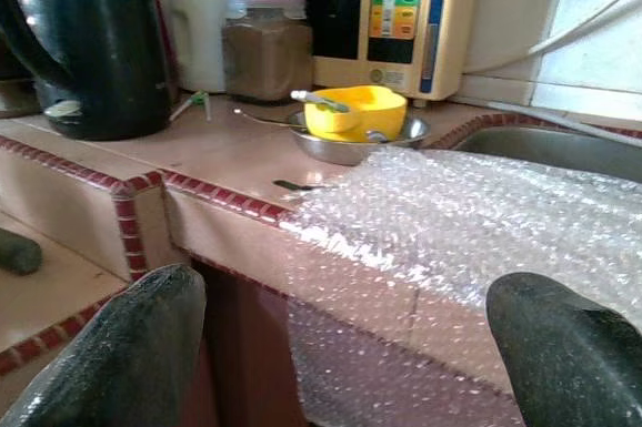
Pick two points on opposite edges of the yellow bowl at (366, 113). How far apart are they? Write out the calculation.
True size ≈ 10.2 cm
Edge pixels: (304, 113), (404, 113)
Size in the image = 404 − 304 = 100 px
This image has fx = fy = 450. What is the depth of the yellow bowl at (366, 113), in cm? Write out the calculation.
Distance = focal length × true size / size in the image = 450 × 10.2 / 100 = 45.9 cm
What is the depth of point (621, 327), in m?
0.068
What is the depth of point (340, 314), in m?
0.344
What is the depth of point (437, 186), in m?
0.355
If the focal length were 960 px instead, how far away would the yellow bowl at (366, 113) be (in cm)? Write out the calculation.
Distance = focal length × true size / size in the image = 960 × 10.2 / 100 = 97.9 cm
